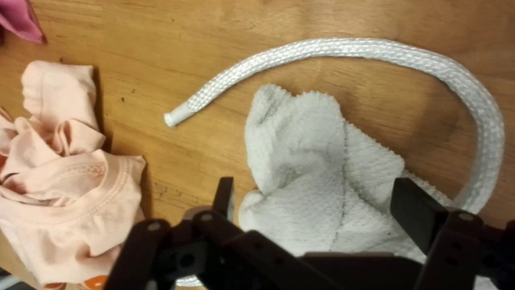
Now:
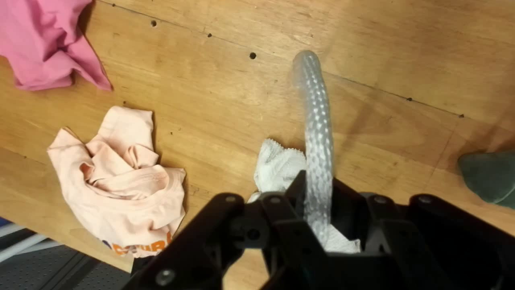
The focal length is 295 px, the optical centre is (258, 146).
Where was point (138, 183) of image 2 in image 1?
[62, 178]
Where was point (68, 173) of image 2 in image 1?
out of view
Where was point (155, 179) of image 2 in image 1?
[92, 172]
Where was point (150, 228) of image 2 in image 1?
[86, 255]
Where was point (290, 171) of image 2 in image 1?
[306, 136]
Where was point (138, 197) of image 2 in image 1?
[62, 201]
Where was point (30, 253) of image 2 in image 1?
hidden
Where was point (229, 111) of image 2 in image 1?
[203, 49]
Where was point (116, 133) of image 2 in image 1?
[48, 106]
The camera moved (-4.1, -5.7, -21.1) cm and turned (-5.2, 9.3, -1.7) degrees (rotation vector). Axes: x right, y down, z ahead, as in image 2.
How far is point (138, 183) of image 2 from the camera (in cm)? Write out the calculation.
Match in image 1: (62, 178)
Lens distortion: small
With the camera's turn undone = (62, 178) rotated by (5.2, -9.3, 1.7) degrees = (-15, 146)
Parallax in x = -15 − 138 = -153 px
Pixels from centre = -15 − 258 = -273 px
Depth = (focal length × move right − pixels from centre × move ahead) / parallax = (295 × (-4.1) − (-273) × (-21.1)) / (-153) = (-1209.5 − 5760.3) / (-153) = -6969.8 / (-153) = 45.6 cm
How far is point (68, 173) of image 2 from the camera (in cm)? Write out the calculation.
Match in image 1: out of view, so can't triangulate
Depth by eye ≈ 48.0 cm
